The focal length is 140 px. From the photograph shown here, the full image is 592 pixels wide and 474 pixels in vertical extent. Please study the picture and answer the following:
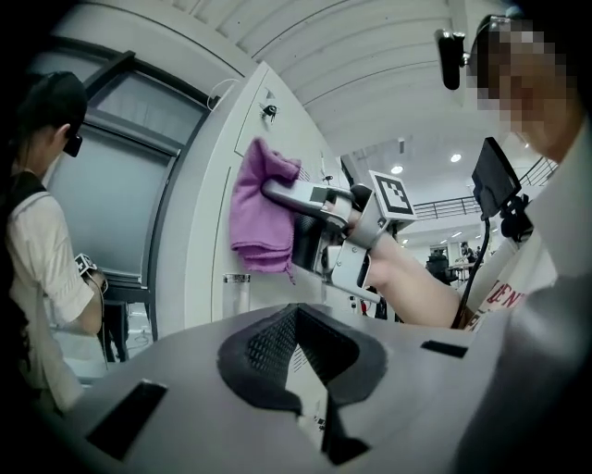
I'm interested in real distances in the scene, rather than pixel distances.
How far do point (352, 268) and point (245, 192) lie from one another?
0.144 metres

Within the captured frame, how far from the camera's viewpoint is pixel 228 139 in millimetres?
178

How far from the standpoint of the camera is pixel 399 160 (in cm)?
471.9

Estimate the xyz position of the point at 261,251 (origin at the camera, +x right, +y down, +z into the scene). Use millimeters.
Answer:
(-39, 17, 151)

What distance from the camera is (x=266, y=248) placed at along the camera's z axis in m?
0.151

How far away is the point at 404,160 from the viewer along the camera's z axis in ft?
15.165

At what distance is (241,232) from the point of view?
143mm

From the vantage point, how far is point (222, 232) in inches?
6.45

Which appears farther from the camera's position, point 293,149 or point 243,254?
point 293,149

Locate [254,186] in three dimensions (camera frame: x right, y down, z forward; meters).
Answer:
(-0.048, -0.057, 0.153)

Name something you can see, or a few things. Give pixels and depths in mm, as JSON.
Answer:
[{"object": "cloth", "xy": [264, 209], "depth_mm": 155}]

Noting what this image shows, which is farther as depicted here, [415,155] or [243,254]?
[415,155]

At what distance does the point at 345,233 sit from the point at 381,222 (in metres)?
0.042

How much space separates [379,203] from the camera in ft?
0.448

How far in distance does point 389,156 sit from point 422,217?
3.376 metres

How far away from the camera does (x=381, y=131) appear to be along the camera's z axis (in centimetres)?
129.0

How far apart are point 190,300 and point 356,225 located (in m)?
0.190

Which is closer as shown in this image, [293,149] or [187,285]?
[187,285]
